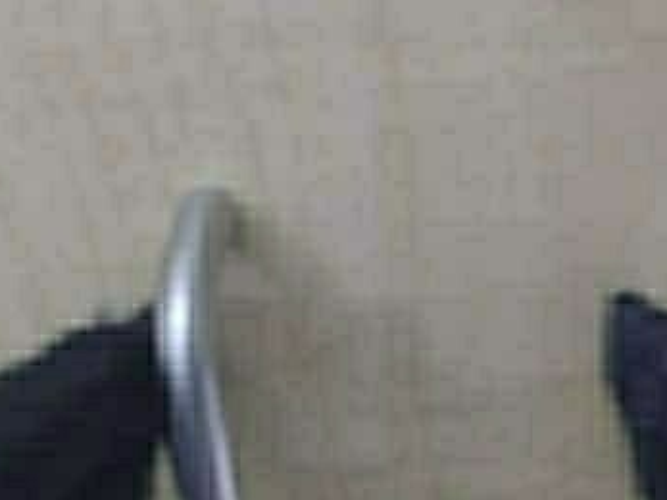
- estimated depth of point [197, 481]: 7.1 inches
- camera-to-point [197, 435] distance: 7.0 inches
- point [193, 402] range from camera: 6.9 inches
- point [233, 254] depth value: 7.8 inches
- real distance point [197, 481] to point [193, 402]: 0.6 inches
- 3D dist point [197, 435] to point [233, 254]: 1.3 inches
